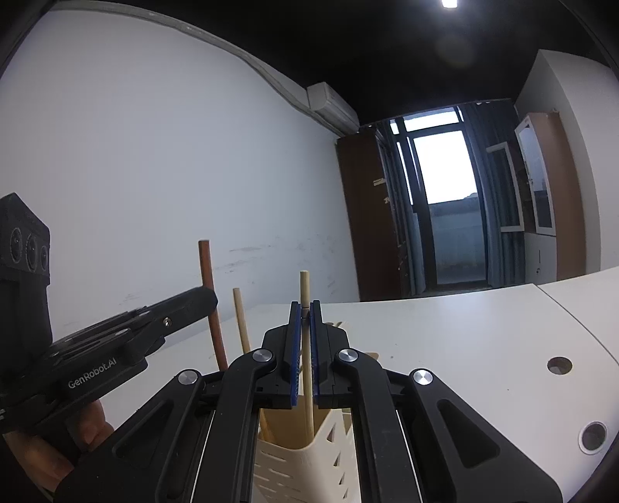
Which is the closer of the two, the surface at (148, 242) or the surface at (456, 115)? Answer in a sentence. From the camera's viewpoint, the closer of the surface at (148, 242) and the surface at (456, 115) is the surface at (148, 242).
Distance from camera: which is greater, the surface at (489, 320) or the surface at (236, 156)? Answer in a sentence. Of the surface at (489, 320) and the surface at (236, 156), the more remote from the camera is the surface at (236, 156).
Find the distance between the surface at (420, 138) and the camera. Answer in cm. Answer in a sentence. The surface at (420, 138) has a depth from the camera of 259.8 centimeters.
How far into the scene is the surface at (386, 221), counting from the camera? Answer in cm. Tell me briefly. The camera depth at the surface at (386, 221) is 202.4 centimeters.
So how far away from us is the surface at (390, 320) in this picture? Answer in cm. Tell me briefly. The depth of the surface at (390, 320) is 61.5 centimeters.
